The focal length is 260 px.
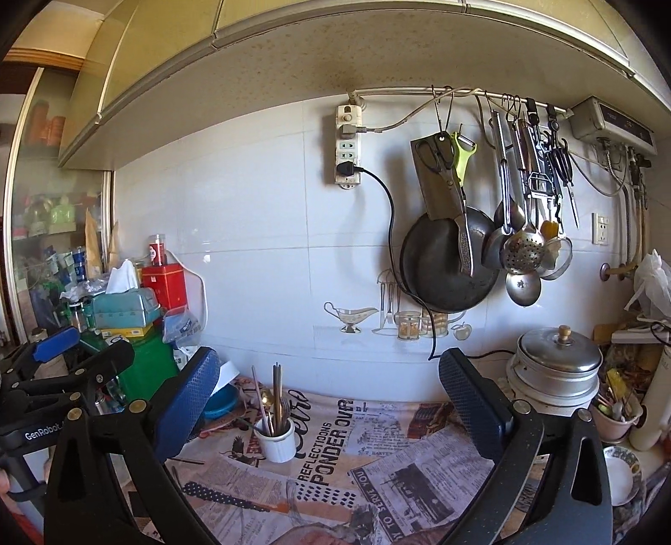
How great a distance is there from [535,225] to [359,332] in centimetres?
49.4

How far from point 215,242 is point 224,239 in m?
0.036

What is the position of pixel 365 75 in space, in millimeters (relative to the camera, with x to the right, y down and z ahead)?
(68, -429, 450)

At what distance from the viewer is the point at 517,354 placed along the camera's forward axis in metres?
0.461

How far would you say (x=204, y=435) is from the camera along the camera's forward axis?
0.538m

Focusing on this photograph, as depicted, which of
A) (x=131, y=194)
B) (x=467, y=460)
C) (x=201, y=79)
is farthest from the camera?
(x=131, y=194)

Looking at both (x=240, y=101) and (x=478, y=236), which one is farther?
(x=240, y=101)

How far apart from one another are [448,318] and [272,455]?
522mm

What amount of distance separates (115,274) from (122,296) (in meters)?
0.072

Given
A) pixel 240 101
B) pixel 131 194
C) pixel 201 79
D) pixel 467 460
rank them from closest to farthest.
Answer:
pixel 201 79
pixel 467 460
pixel 240 101
pixel 131 194

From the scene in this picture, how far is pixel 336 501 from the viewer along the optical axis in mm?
371

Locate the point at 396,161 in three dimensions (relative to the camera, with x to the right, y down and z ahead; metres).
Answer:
(0.141, -0.253, 0.549)

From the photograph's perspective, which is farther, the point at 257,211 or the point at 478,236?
the point at 257,211

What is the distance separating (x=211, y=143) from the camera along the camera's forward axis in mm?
641

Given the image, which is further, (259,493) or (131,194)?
(131,194)

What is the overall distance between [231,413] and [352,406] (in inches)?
13.30

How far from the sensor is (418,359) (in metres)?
0.617

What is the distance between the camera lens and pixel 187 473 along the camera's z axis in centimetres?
39.4

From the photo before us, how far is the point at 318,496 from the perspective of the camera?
0.384 meters

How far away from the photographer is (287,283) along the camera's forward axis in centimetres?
65.9

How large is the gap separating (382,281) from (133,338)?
0.700 m

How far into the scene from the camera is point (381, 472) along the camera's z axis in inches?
17.45

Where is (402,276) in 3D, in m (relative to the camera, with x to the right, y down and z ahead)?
(0.144, 0.007, 0.549)
